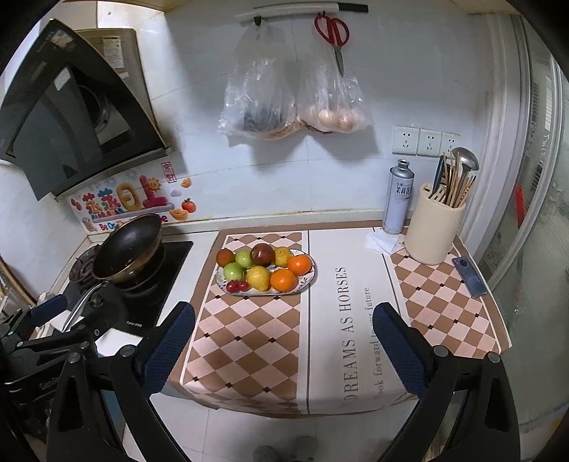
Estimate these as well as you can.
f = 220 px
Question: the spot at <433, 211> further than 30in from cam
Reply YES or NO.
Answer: NO.

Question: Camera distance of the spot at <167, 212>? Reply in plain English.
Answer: Close to 30.8in.

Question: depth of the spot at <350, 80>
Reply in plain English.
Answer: Roughly 15.4in.

